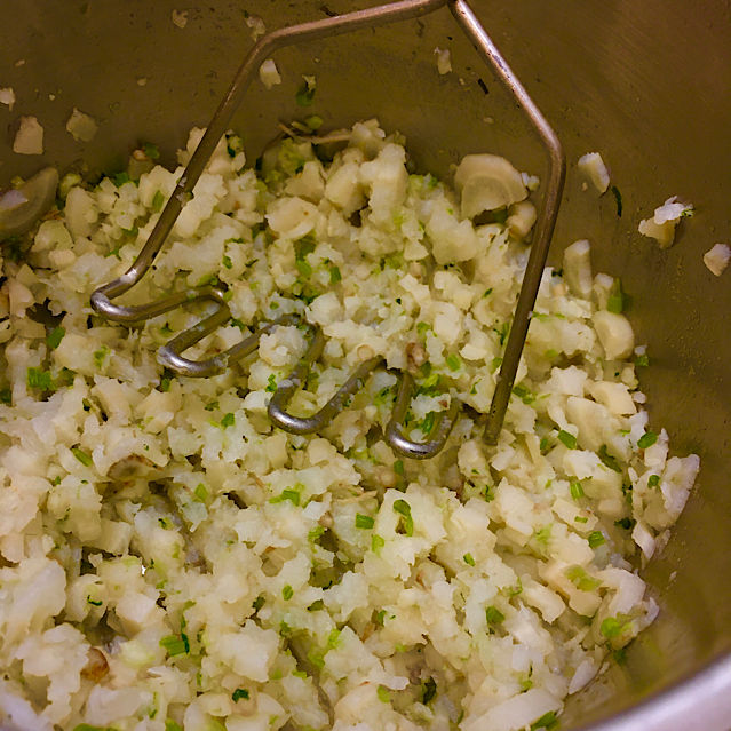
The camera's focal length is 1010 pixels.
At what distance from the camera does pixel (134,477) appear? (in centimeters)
The camera is 27.8 centimeters from pixel (134,477).
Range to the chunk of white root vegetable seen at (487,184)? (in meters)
The chunk of white root vegetable seen at (487,184) sits about 0.312 meters away.
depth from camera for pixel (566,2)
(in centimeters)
Close to 28.1 centimeters.
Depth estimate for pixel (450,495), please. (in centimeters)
Looks like 28.3 centimeters.
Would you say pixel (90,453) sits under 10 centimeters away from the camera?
no
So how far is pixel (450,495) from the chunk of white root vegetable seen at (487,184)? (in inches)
It's about 3.9 inches.
